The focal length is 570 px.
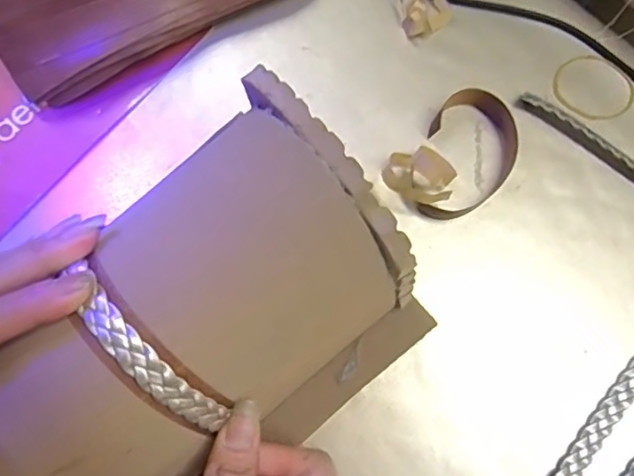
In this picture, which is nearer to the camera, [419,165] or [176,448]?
[176,448]

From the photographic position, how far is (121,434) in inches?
8.66

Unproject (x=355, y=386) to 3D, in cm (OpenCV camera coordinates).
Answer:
(2.0, 8.0, 30.7)

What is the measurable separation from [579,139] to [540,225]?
57mm

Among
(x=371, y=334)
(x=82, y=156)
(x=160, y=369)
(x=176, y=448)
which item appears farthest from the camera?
(x=82, y=156)

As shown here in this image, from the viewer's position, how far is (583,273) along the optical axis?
32.7 centimetres

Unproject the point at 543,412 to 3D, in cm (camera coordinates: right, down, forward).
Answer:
(12.3, 9.5, 31.1)

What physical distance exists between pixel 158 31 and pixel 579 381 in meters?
0.31

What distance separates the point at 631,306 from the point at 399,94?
18.2 cm

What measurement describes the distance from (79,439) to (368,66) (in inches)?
10.20

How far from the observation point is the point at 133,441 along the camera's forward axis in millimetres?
223

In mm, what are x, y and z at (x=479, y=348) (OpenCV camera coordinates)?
(91, 62, 320)

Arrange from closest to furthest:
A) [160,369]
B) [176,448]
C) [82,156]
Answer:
[160,369]
[176,448]
[82,156]

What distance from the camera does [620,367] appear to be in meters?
0.31

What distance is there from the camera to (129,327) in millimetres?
208

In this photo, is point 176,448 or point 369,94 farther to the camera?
point 369,94

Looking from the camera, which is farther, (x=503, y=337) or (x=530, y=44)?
(x=530, y=44)

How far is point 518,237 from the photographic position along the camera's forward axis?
332mm

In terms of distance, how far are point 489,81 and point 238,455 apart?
258mm

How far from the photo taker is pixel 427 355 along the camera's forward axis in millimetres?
318

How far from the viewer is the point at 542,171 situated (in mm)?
338

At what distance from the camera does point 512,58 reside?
1.159ft

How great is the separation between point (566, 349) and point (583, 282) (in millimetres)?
40
